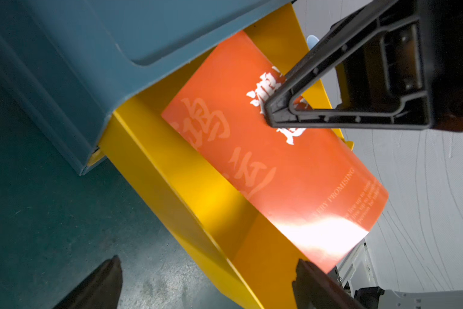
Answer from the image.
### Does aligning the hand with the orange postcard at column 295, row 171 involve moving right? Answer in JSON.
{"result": true}

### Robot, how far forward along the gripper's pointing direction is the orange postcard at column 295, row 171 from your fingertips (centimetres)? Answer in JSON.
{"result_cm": 3.7}

